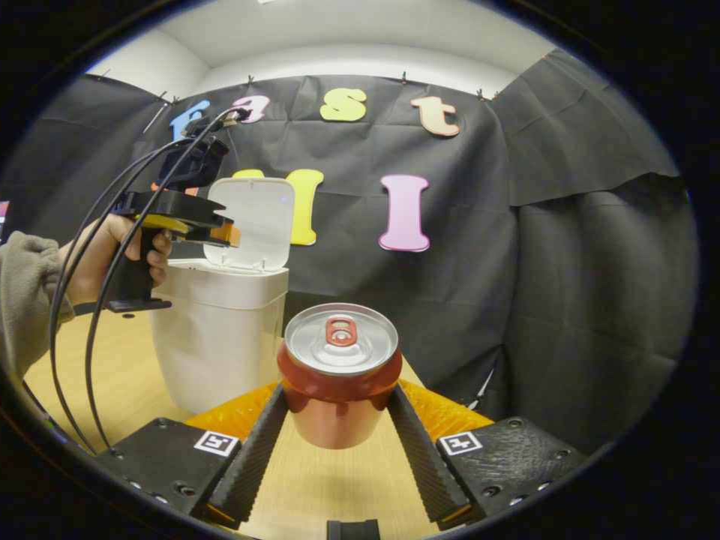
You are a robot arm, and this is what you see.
Prompt: quick q: the surface at 259,164 under 150 cm from the cam?
Response: yes

Prompt: Say the depth of the surface at 287,195. In centimeters, please.
Response: 42.3

Prompt: how far the surface at 307,251 from the surface at 376,170
In centimeters, please.
Response: 41.1

Prompt: Would the surface at 376,170 be more than 200 cm from the camera in this shot?
Response: no

Prompt: What's the range from the camera to the surface at 307,251 in centimeters?
Response: 78.0

Prompt: Depth estimate for the surface at 413,202, please. In centimeters, please.
Response: 76.1

Prompt: Please tell me the depth of the surface at 347,265 as seen from the camera. In centimeters, please.
Response: 77.6

Prompt: What depth does the camera see the surface at 368,197 at in centimeters?
Response: 78.1

